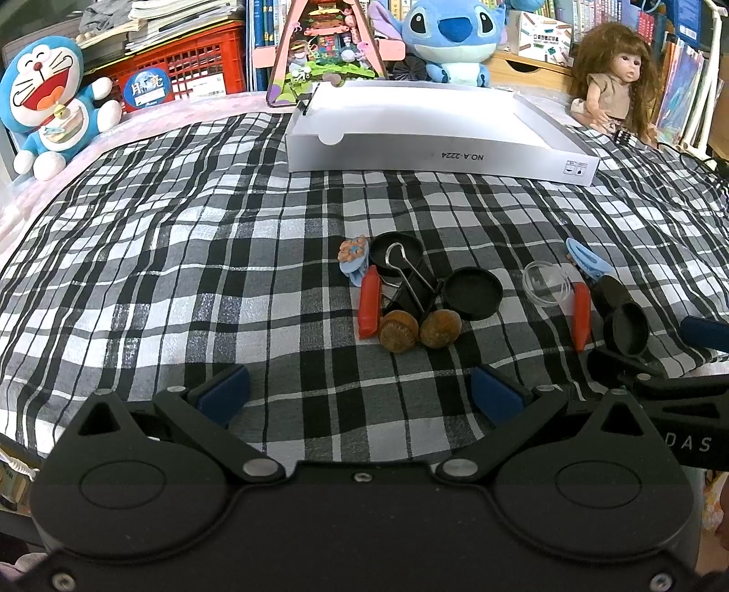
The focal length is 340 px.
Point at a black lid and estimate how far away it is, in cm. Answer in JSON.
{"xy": [474, 293], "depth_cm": 18.1}
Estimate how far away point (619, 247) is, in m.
0.22
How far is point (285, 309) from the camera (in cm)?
17.7
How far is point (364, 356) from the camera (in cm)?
15.8
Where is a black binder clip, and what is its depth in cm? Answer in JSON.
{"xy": [410, 283], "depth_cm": 18.7}
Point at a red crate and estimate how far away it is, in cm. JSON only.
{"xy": [182, 78], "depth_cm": 44.7}
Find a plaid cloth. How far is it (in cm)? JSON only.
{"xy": [182, 273], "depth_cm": 18.5}
